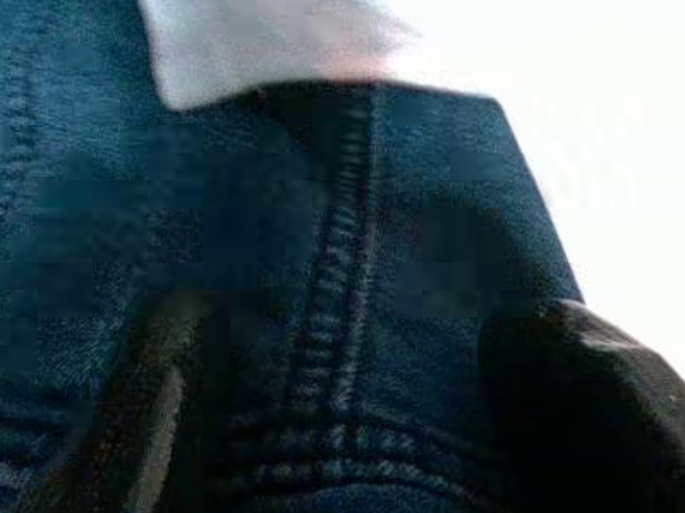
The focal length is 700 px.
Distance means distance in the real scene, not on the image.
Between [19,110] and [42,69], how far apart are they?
1.1 centimetres

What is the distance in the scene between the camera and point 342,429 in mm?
90

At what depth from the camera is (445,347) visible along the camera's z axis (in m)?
0.106

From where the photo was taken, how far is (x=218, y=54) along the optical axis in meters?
0.132

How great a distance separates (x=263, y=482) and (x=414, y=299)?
0.125 ft

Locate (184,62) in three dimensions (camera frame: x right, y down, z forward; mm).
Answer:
(-30, -37, 132)

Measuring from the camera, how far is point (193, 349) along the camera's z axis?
0.081 metres

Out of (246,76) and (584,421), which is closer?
(584,421)

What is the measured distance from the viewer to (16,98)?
138 millimetres

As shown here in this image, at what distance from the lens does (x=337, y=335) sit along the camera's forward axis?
0.332 ft

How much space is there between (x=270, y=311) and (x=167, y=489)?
0.044 metres

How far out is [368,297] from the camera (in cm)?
10.7

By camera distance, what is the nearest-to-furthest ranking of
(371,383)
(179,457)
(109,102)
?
1. (179,457)
2. (371,383)
3. (109,102)

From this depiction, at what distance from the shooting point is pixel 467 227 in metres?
0.122

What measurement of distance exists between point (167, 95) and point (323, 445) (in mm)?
74

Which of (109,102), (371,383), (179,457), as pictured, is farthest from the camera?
(109,102)

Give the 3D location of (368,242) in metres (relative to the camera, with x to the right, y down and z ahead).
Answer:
(0.004, -0.002, 0.114)

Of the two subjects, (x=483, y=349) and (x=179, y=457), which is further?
(x=483, y=349)

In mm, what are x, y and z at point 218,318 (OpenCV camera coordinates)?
(-17, 8, 93)

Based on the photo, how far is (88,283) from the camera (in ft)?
0.363

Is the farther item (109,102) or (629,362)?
(109,102)

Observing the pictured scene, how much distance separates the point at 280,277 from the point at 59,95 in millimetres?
64

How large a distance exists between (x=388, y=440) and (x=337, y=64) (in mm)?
75
